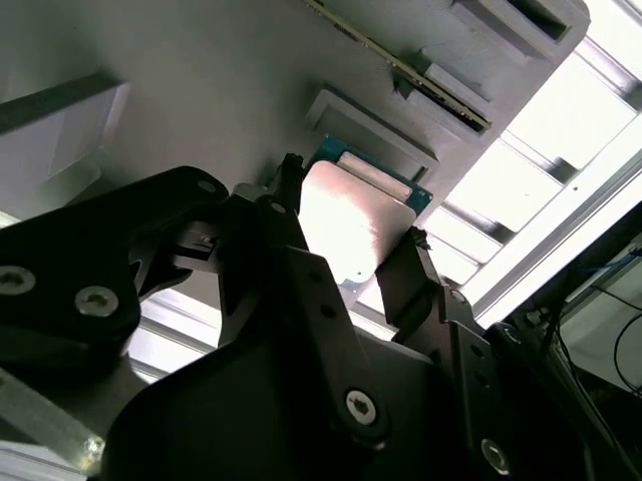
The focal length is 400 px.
In this photo, of the spot at pixel (x=472, y=101) and the spot at pixel (x=490, y=281), the one closer to the camera is the spot at pixel (x=472, y=101).
From the viewpoint of this photo, the spot at pixel (x=322, y=201) is 5 inches away.
From the lens, the spot at pixel (x=72, y=185) is about 7 inches away.
Comparing the spot at pixel (x=124, y=60) with the spot at pixel (x=255, y=189), the object at greater depth is the spot at pixel (x=124, y=60).
The estimated depth of the spot at pixel (x=397, y=130) from the camera is 6 inches.
The spot at pixel (x=490, y=281) lies at a distance from the spot at pixel (x=124, y=60) of about 8 inches.
